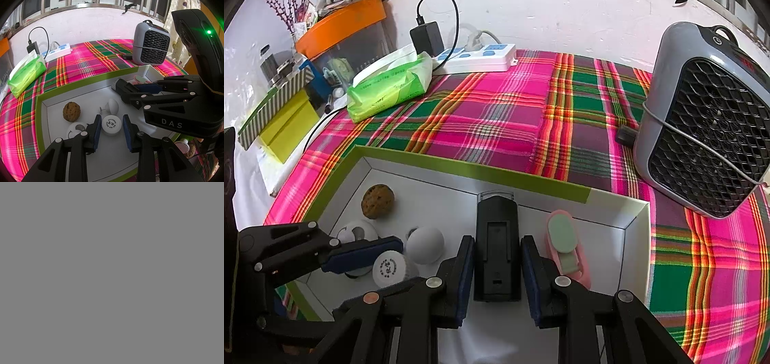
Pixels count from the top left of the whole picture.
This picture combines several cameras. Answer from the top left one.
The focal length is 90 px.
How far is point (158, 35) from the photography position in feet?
0.525

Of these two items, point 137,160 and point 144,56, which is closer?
point 137,160

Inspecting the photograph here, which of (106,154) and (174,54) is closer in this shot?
(106,154)

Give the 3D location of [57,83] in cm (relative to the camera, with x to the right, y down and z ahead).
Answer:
(-12.3, -2.5, 16.5)

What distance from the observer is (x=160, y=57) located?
0.211 metres

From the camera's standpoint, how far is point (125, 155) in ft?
0.319

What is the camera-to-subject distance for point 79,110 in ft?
0.385

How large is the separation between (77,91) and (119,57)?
188mm

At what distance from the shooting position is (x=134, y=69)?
0.169m

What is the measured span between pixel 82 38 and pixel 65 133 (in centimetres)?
44.1

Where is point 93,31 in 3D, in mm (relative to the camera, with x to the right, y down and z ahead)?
(-95, -333, 354)

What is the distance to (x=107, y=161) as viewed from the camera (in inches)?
3.55

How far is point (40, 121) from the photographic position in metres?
0.091

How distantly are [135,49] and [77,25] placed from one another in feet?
1.083

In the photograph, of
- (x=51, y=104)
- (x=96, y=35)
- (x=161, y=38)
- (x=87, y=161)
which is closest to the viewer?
(x=87, y=161)

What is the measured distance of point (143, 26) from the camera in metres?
0.150
